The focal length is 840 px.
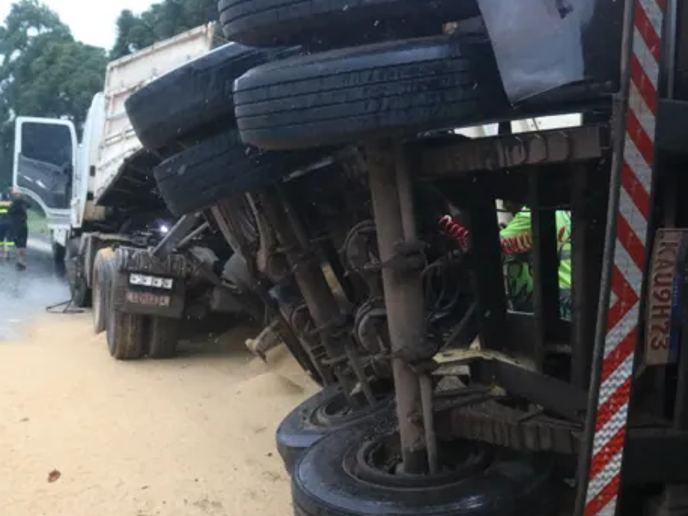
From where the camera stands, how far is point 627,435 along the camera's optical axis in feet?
6.64

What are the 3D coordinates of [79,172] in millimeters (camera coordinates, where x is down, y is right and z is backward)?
(-1313, -4056, -12738)

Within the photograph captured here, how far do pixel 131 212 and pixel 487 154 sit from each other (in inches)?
386

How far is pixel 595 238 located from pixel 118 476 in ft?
10.1

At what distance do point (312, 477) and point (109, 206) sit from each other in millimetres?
9358

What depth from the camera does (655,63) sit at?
191cm

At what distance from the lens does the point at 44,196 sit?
1453cm

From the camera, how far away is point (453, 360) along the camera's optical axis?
3598 mm

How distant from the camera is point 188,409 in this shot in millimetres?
5986

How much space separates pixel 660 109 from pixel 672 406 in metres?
0.78

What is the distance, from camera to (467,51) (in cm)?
232

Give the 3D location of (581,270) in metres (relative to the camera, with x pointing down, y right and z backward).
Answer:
(0.04, 0.80, -2.84)

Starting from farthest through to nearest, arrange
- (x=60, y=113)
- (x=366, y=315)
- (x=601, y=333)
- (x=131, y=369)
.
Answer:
(x=60, y=113) > (x=131, y=369) > (x=366, y=315) > (x=601, y=333)

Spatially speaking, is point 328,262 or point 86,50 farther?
point 86,50

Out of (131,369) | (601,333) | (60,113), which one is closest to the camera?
(601,333)

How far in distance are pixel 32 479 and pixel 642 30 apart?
13.3ft

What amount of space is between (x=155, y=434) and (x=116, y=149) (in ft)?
18.1

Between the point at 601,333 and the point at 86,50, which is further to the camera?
the point at 86,50

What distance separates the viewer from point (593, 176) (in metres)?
2.80

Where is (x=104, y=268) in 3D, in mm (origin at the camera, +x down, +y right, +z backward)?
(110, -2493, -8680)

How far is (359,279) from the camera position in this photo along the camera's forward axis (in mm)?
3914

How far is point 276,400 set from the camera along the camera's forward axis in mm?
5946
